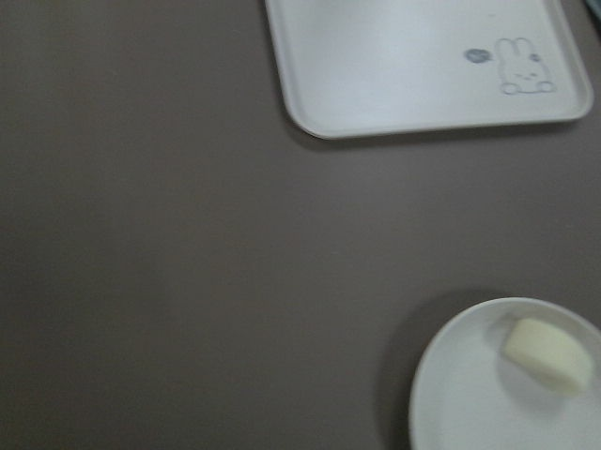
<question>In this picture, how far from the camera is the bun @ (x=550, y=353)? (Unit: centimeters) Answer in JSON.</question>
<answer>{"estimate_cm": 34}</answer>
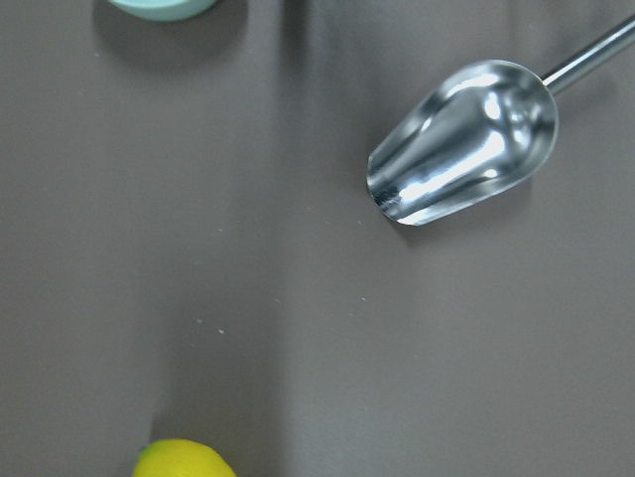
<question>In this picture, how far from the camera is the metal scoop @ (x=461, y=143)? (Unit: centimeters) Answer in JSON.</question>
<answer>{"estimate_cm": 36}</answer>
